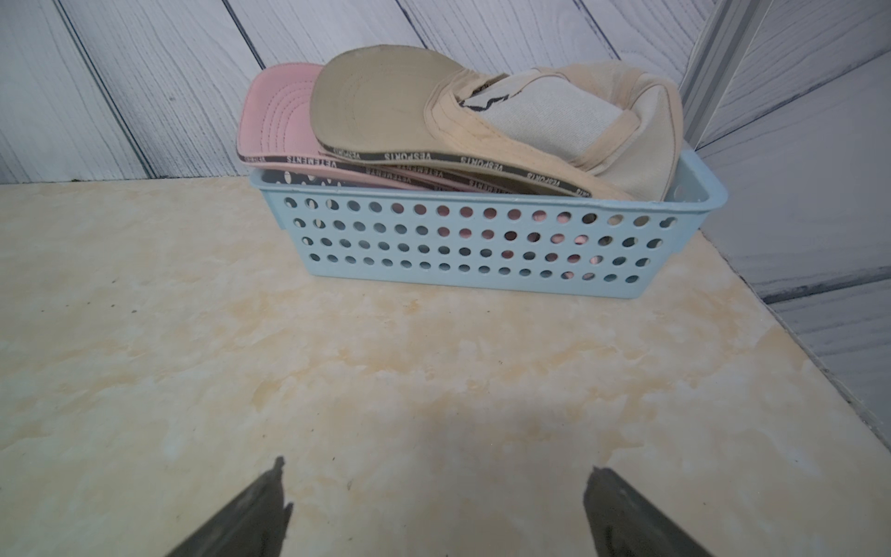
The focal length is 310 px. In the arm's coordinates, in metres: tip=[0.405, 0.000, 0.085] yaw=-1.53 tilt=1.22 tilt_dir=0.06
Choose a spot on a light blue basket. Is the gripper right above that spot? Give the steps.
Light blue basket: at (583, 246)
Where the gripper would land: (446, 525)
Offset right in the picture ≈ 0.091 m
Offset up in the picture ≈ 0.133 m
Picture right, in the arm's axes = (cos(yaw), sin(yaw)) = (cos(-1.53), sin(-1.53)) = (0.041, -0.999)
Picture up, in the arm's axes = (-sin(yaw), cos(yaw)) = (0.999, 0.041)
Move = offset right × picture right + offset up × picture up = 0.091 × (0.041, -0.999) + 0.133 × (0.999, 0.041) = (0.137, -0.085) m
Goal = tip + move = (0.405, 0.000) + (0.137, -0.085) = (0.542, -0.085) m
Distance to move = √(0.137² + (-0.085)²) = 0.161 m
Lined up (within 0.02 m)? 0.161 ≥ 0.02, so no
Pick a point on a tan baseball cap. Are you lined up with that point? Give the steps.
Tan baseball cap: at (388, 114)
Where the gripper would land: (446, 525)
Offset right in the picture ≈ -0.036 m
Offset up in the picture ≈ 0.195 m
Picture right, in the arm's axes = (cos(yaw), sin(yaw)) = (cos(-1.53), sin(-1.53)) = (0.041, -0.999)
Picture up, in the arm's axes = (-sin(yaw), cos(yaw)) = (0.999, 0.041)
Move = offset right × picture right + offset up × picture up = -0.036 × (0.041, -0.999) + 0.195 × (0.999, 0.041) = (0.193, 0.044) m
Goal = tip + move = (0.405, 0.000) + (0.193, 0.044) = (0.598, 0.044) m
Distance to move = √(0.193² + 0.044²) = 0.198 m
Lined up (within 0.02 m)? 0.198 ≥ 0.02, so no
